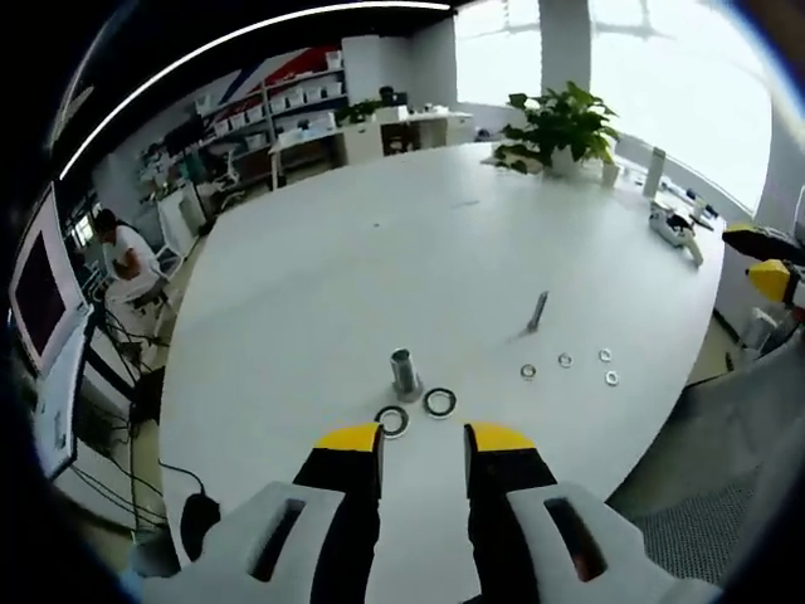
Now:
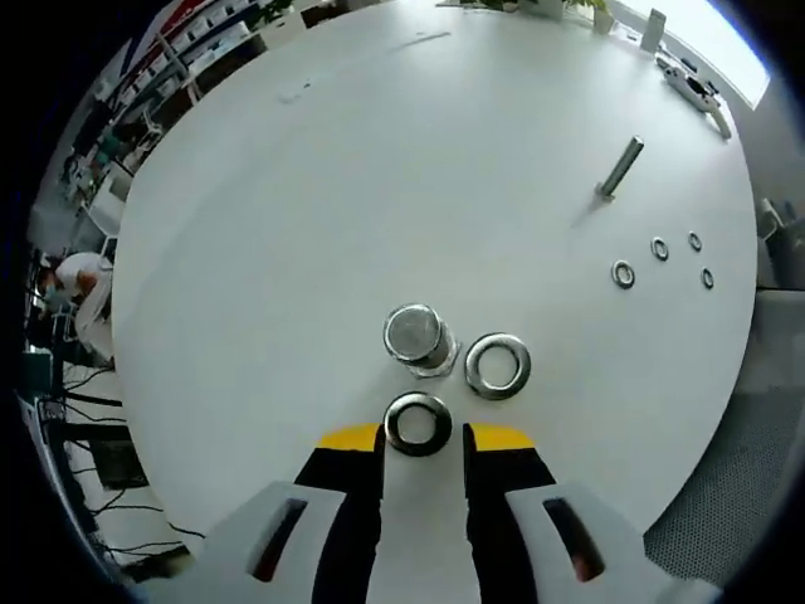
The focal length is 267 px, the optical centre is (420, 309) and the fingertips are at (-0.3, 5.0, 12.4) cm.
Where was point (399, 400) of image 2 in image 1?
[385, 409]
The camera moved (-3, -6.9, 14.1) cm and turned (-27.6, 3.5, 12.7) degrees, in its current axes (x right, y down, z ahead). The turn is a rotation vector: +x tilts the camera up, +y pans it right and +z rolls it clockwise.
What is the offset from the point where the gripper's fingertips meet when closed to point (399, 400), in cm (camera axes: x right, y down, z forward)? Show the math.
In image 1: (385, 409)
Lens distortion: small
Without the rotation = (385, 409) rotated by (27.6, -3.5, -12.7) degrees = (379, 284)
Shift in y = 284 - 400 = -116 px
Pixels from centre = 284 - 309 = -25 px
Depth = (focal length * move down - pixels from centre * move ahead) / shift = (267 * (-6.9) - (-25) * 14.1) / (-116) = (-1842.3 - (-352.5)) / (-116) = -1489.8 / (-116) = 12.8 cm
Right of the camera ~ -1.1 cm
Down from the camera ~ 4.6 cm
From the fingertips = (right, down, depth) - fingertips = (-1.1, 4.6, 12.8) - (-0.3, 5.0, 12.4) = (-0.8, -0.4, 0.4) cm
Between the fingers? yes
